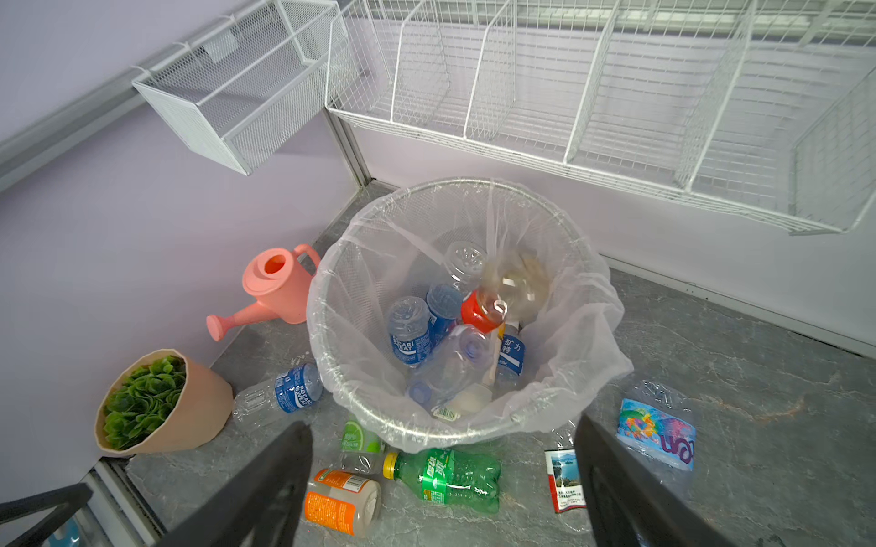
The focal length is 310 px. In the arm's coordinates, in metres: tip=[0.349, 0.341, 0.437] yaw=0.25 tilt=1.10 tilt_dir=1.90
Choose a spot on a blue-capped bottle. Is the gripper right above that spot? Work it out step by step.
Blue-capped bottle: pixel (409, 310)
Where the gripper would land: (486, 491)
Gap right in the picture ~ -0.086 m
Gap up in the picture ~ 0.189 m
Picture right, in the arm's axes = (cos(yaw), sin(yaw)) = (cos(0.25), sin(0.25)) = (0.969, 0.247)
Picture up, in the arm's axes = (-sin(yaw), cos(yaw)) = (-0.247, 0.969)
Move = gap right * picture right + gap up * picture up = -0.086 * (0.969, 0.247) + 0.189 * (-0.247, 0.969) = (-0.130, 0.162) m
Target = tip + move = (0.349, 0.341) + (-0.130, 0.162) = (0.219, 0.503) m
Length of the move = sqrt((-0.130)**2 + 0.162**2) = 0.208 m
Lined up (within 0.02 m)? 0.208 >= 0.02, so no
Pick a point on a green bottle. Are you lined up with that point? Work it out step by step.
Green bottle: pixel (448, 477)
Where the gripper would land: (486, 491)
Gap right in the picture ~ -0.047 m
Gap up in the picture ~ 0.014 m
Picture right, in the arm's axes = (cos(yaw), sin(yaw)) = (cos(0.25), sin(0.25)) = (0.969, 0.247)
Picture up, in the arm's axes = (-sin(yaw), cos(yaw)) = (-0.247, 0.969)
Move = gap right * picture right + gap up * picture up = -0.047 * (0.969, 0.247) + 0.014 * (-0.247, 0.969) = (-0.049, 0.002) m
Target = tip + move = (0.349, 0.341) + (-0.049, 0.002) = (0.300, 0.343) m
Length of the move = sqrt((-0.049)**2 + 0.002**2) = 0.049 m
Lined up (within 0.02 m)? 0.049 >= 0.02, so no
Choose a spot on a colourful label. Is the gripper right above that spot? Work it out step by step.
Colourful label: pixel (664, 436)
Where the gripper would land: (486, 491)
Gap right in the picture ~ 0.232 m
Gap up in the picture ~ 0.055 m
Picture right, in the arm's axes = (cos(yaw), sin(yaw)) = (cos(0.25), sin(0.25)) = (0.969, 0.247)
Picture up, in the arm's axes = (-sin(yaw), cos(yaw)) = (-0.247, 0.969)
Move = gap right * picture right + gap up * picture up = 0.232 * (0.969, 0.247) + 0.055 * (-0.247, 0.969) = (0.211, 0.111) m
Target = tip + move = (0.349, 0.341) + (0.211, 0.111) = (0.560, 0.452) m
Length of the move = sqrt(0.211**2 + 0.111**2) = 0.238 m
Lined up (within 0.02 m)? 0.238 >= 0.02, so no
